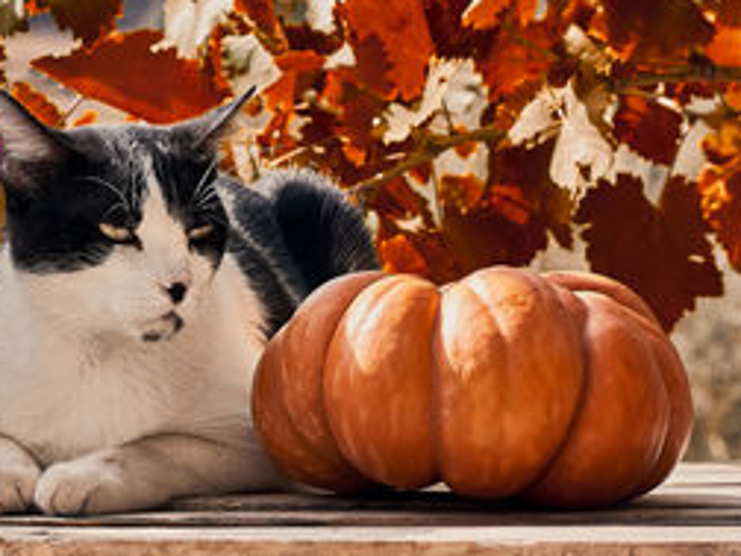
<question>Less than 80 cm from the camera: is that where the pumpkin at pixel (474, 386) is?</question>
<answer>no</answer>
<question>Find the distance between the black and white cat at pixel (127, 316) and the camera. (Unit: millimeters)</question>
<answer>1375 mm</answer>
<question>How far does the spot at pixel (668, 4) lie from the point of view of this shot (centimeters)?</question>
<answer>150.4 cm</answer>
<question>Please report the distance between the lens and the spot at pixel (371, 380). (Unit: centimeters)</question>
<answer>130.0 cm</answer>
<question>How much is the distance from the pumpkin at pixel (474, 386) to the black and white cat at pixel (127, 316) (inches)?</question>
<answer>8.2 in</answer>
